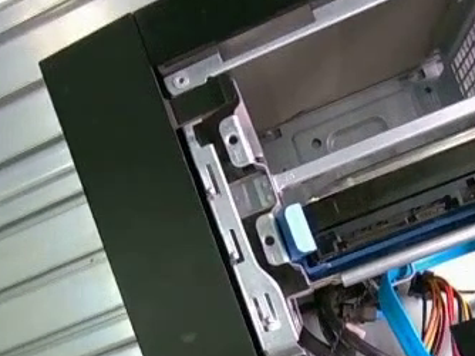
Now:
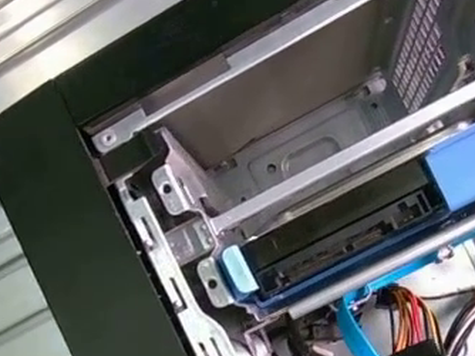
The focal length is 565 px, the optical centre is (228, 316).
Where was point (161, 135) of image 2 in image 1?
[233, 85]
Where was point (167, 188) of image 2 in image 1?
[233, 139]
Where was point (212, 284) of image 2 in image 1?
[269, 240]
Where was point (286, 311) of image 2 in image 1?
[336, 278]
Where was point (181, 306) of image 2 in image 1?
[238, 259]
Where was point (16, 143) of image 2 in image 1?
[86, 75]
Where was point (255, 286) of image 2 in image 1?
[313, 247]
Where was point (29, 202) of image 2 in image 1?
[93, 137]
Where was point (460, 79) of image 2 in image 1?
out of view
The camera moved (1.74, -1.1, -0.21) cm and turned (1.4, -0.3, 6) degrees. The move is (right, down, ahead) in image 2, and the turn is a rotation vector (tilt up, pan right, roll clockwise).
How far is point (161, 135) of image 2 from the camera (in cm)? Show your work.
Match in image 1: (233, 85)
Lens distortion: small
Without the rotation = (233, 85) rotated by (-1.4, 0.3, -6) degrees = (213, 102)
Disparity in x = 213 - 161 = 52 px
Pixels from centre = 213 - 228 = -15 px
Depth = (focal length * move right - pixels from centre * move ahead) / disparity = (565 * 1.74 - (-15) * (-0.21)) / 52 = (983.1 - 3.15) / 52 = 979.95 / 52 = 18.8 cm
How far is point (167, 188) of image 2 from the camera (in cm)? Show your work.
Match in image 1: (233, 139)
Lens distortion: small
Without the rotation = (233, 139) rotated by (-1.4, 0.3, -6) degrees = (218, 154)
Disparity in x = 218 - 167 = 51 px
Pixels from centre = 218 - 228 = -10 px
Depth = (focal length * move right - pixels from centre * move ahead) / disparity = (565 * 1.74 - (-10) * (-0.21)) / 51 = (983.1 - 2.1) / 51 = 981 / 51 = 19.2 cm
